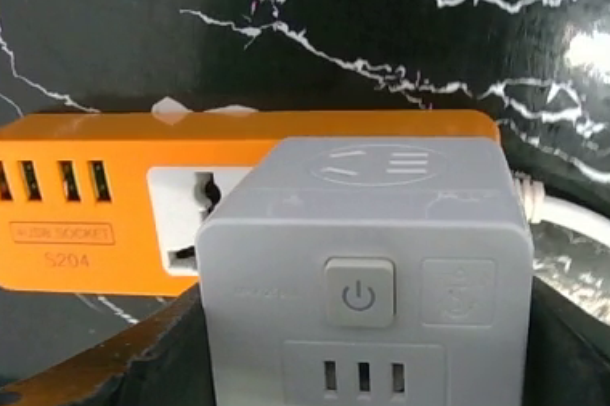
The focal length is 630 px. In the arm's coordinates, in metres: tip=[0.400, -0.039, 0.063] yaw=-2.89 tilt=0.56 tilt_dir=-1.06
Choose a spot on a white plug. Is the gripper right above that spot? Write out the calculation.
White plug: pixel (365, 262)
Spot straight below the gripper: (372, 287)
Gap right in the picture ≈ 0.005 m
Gap up in the picture ≈ 0.023 m
Picture right, in the arm's axes = (cos(yaw), sin(yaw)) = (cos(-2.89), sin(-2.89)) = (-0.969, -0.249)
Picture up, in the arm's axes = (-sin(yaw), cos(yaw)) = (0.249, -0.969)
Move = gap right × picture right + gap up × picture up = 0.005 × (-0.969, -0.249) + 0.023 × (0.249, -0.969) = (0.001, -0.024) m
New position = tip + move = (0.400, -0.039) + (0.001, -0.024) = (0.401, -0.063) m
Distance to move = √(0.001² + (-0.024)²) = 0.024 m
Lined up (within 0.02 m)? 0.024 ≥ 0.02, so no
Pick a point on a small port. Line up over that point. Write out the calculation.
Small port: pixel (26, 166)
Spot straight below the gripper: (372, 287)
Gap right in the picture ≈ -0.104 m
Gap up in the picture ≈ 0.021 m
Picture right, in the arm's axes = (cos(yaw), sin(yaw)) = (cos(-2.89), sin(-2.89)) = (-0.969, -0.249)
Picture up, in the arm's axes = (-sin(yaw), cos(yaw)) = (0.249, -0.969)
Move = gap right × picture right + gap up × picture up = -0.104 × (-0.969, -0.249) + 0.021 × (0.249, -0.969) = (0.106, 0.006) m
New position = tip + move = (0.400, -0.039) + (0.106, 0.006) = (0.506, -0.033) m
Distance to move = √(0.106² + 0.006²) = 0.106 m
Already lined up (within 0.02 m)? 0.106 ≥ 0.02, so no
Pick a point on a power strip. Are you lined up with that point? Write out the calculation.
Power strip: pixel (82, 203)
Spot straight below the gripper: (372, 287)
Gap right in the picture ≈ -0.087 m
Gap up in the picture ≈ 0.010 m
Picture right, in the arm's axes = (cos(yaw), sin(yaw)) = (cos(-2.89), sin(-2.89)) = (-0.969, -0.249)
Picture up, in the arm's axes = (-sin(yaw), cos(yaw)) = (0.249, -0.969)
Move = gap right × picture right + gap up × picture up = -0.087 × (-0.969, -0.249) + 0.010 × (0.249, -0.969) = (0.087, 0.012) m
New position = tip + move = (0.400, -0.039) + (0.087, 0.012) = (0.487, -0.027) m
Distance to move = √(0.087² + 0.012²) = 0.088 m
Lined up (within 0.02 m)? 0.088 ≥ 0.02, so no
